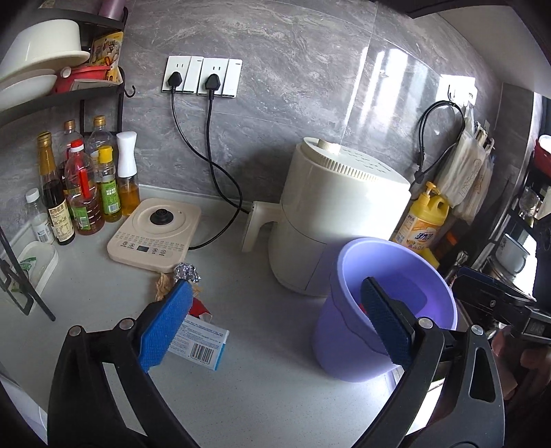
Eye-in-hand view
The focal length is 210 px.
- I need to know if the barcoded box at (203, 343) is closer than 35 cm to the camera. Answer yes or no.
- Yes
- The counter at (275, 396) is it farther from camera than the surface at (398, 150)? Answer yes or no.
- No
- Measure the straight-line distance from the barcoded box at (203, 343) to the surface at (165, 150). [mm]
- Roughly 435 mm
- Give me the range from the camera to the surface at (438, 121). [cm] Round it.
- Roughly 42 cm
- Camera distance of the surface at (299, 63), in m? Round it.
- Roughly 0.36 m
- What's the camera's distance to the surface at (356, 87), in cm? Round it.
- Roughly 39 cm
